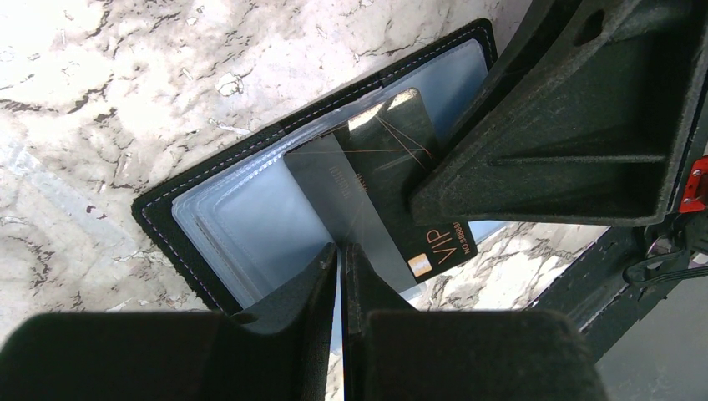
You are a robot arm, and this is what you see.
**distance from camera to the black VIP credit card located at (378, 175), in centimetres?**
Roughly 14.1 centimetres from the viewpoint.

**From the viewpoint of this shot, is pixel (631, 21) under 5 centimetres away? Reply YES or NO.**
NO

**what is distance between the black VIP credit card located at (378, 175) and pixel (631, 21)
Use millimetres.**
They're about 87 millimetres apart.

